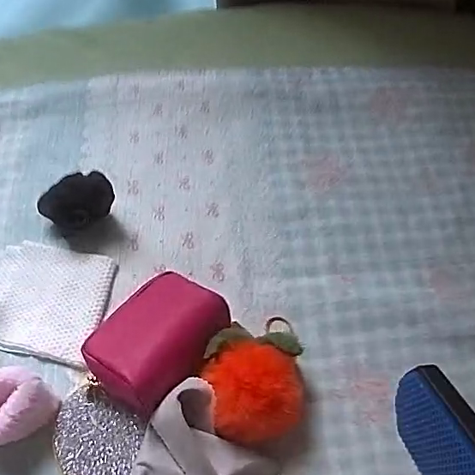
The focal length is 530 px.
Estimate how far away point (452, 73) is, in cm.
51.8
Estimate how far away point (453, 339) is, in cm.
37.7
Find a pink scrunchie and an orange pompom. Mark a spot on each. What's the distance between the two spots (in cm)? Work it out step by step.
Pink scrunchie: pixel (5, 403), depth ~ 36.6 cm
Orange pompom: pixel (257, 387), depth ~ 33.5 cm
Difference across the image ~ 18.4 cm
Depth difference = 36.6 - 33.5 = 3.1 cm
Total distance = sqrt(difference across the image**2 + depth difference**2) = sqrt(18.4**2 + 3.1**2) = 18.7 cm
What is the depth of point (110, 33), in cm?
62.6
